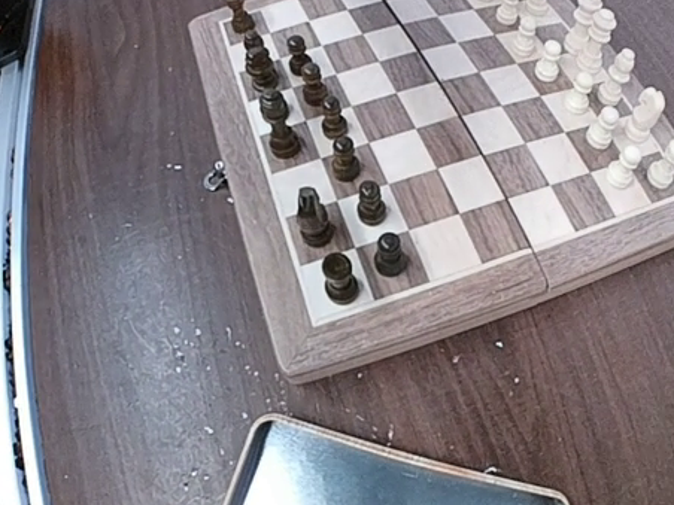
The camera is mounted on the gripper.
Tell me the distance from the viewpoint to point x=655, y=158.
Answer: 10.7 inches.
Less than 20 inches between the lens and point x=512, y=207? (yes/no)
Answer: Yes.
which of point x=202, y=502 and point x=536, y=84 does the camera see from farther away
Answer: Point x=536, y=84.
